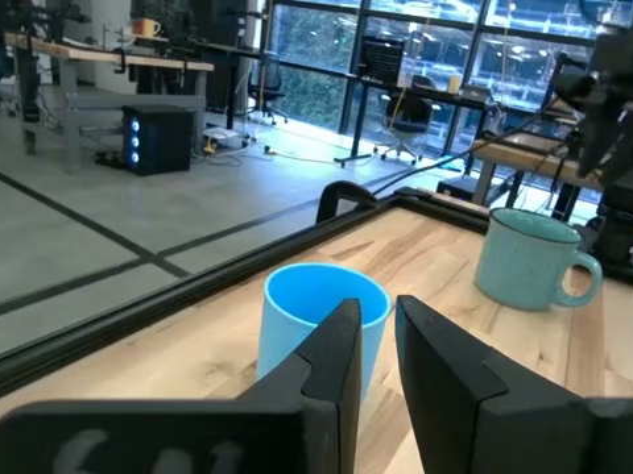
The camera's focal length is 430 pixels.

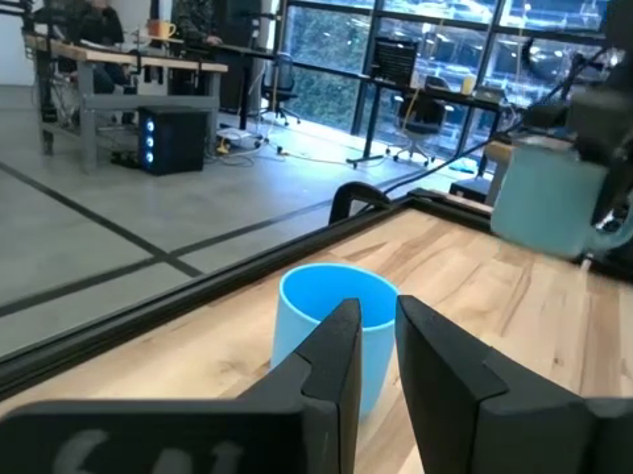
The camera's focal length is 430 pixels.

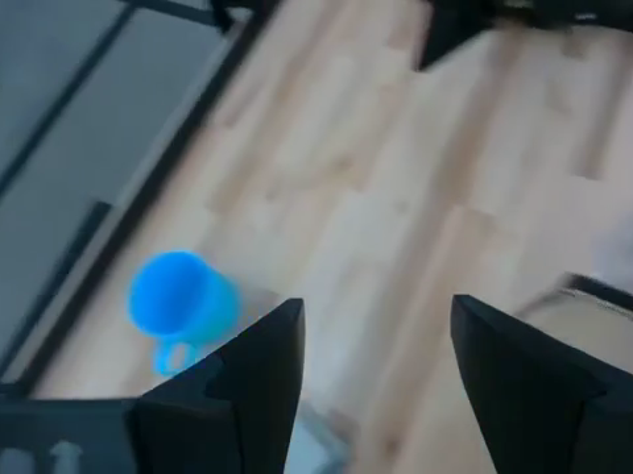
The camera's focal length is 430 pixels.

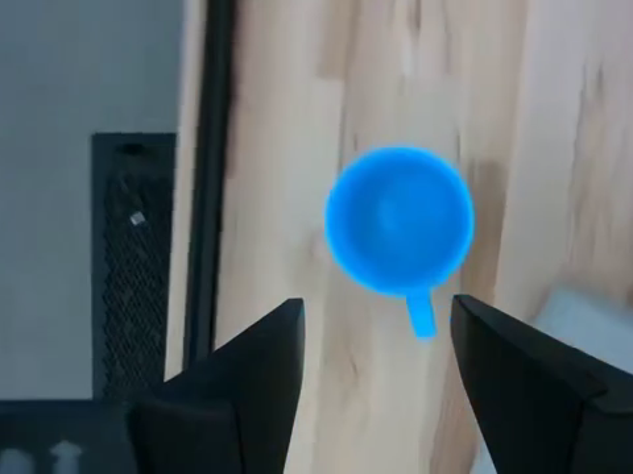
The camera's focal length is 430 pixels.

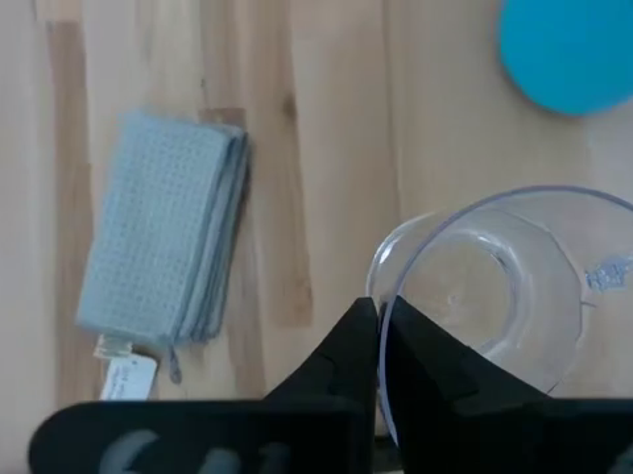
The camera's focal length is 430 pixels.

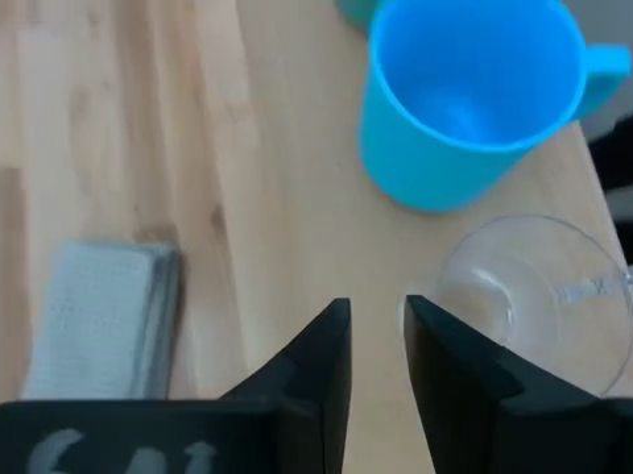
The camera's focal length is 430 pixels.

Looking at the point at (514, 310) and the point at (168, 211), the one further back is the point at (168, 211).
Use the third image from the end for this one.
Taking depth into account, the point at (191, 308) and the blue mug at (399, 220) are 0.19 m apart.
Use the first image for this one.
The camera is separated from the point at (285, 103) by 5.09 m.
